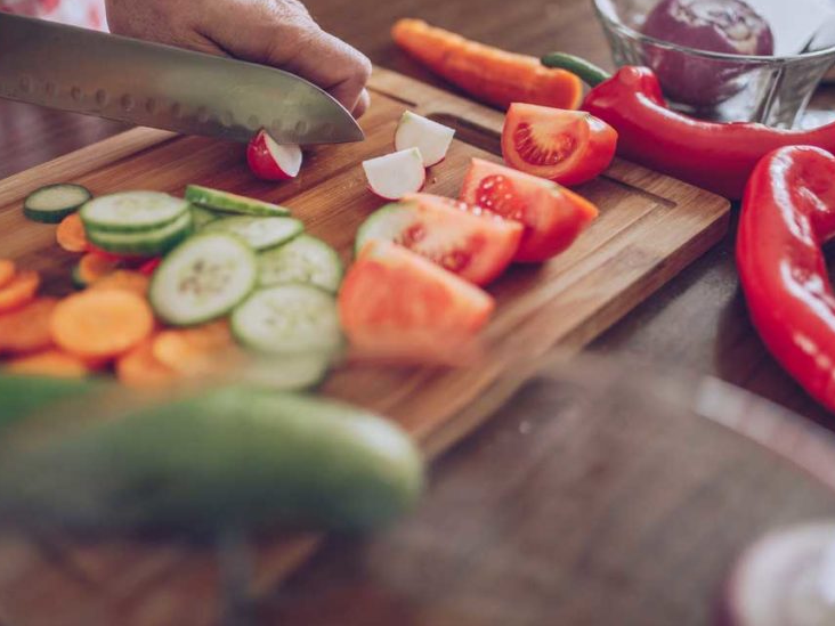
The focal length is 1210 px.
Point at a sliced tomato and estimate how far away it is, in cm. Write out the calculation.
Pixel: (447, 235)
Edges: (367, 217), (516, 250)
Size in the image = √((516 − 367)² + (250 − 217)²) = 153 px
True size ≈ 6.1 cm
Distance = focal length × true size ÷ size in the image = 1210 × 6.1 ÷ 153 = 48.2 cm
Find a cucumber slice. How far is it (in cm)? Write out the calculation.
Pixel: (202, 279)
Edges: (153, 307), (252, 251)
Size in the image = √((252 − 153)² + (307 − 251)²) = 114 px
True size ≈ 4.3 cm
Distance = focal length × true size ÷ size in the image = 1210 × 4.3 ÷ 114 = 45.6 cm
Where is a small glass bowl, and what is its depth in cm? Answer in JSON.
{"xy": [731, 74], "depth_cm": 60.4}
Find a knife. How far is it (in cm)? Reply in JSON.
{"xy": [146, 81], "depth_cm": 54.0}
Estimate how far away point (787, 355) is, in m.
0.460
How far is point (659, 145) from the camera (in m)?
0.568
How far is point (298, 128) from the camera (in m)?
0.560
